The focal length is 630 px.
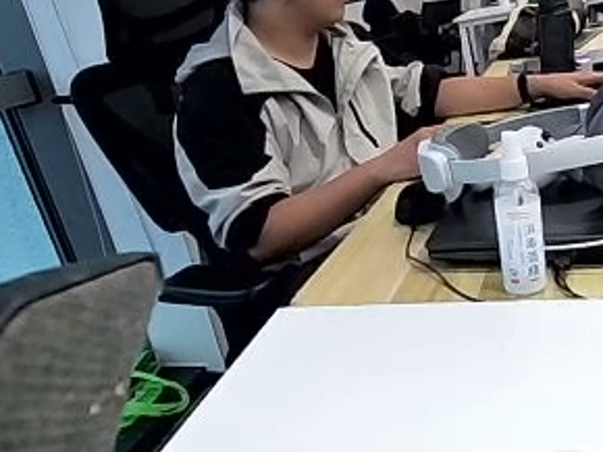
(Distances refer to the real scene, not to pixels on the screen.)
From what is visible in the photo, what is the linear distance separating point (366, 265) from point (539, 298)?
214mm

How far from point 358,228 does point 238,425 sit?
1.320 feet

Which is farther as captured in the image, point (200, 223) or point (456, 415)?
point (200, 223)

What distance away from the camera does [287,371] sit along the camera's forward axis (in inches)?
19.23

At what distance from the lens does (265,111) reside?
1072 mm

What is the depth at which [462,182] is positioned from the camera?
0.653 meters

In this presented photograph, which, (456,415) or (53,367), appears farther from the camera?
(456,415)

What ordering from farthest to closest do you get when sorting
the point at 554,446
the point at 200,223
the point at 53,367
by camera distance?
the point at 200,223 → the point at 554,446 → the point at 53,367

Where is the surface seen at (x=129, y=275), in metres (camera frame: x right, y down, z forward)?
(-0.023, 0.007, 0.092)

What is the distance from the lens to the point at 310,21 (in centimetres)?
115.1

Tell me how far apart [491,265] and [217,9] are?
105.6 centimetres

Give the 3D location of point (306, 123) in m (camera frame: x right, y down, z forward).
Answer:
(0.012, -0.176, 1.110)

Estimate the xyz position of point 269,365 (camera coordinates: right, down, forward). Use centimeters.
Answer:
(-2.5, 11.1, 50.6)

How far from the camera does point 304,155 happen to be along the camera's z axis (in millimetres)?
1108

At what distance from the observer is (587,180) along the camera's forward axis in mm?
611

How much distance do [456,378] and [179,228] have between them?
32.68 inches

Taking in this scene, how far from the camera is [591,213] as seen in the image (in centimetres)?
59.0

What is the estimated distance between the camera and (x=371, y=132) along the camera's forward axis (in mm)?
1216

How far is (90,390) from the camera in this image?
0.265 ft

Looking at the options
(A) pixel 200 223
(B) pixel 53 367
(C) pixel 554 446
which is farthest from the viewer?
(A) pixel 200 223

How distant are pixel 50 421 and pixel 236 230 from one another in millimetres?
983

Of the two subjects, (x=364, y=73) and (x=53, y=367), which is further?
(x=364, y=73)

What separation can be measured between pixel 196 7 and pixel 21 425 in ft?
4.699
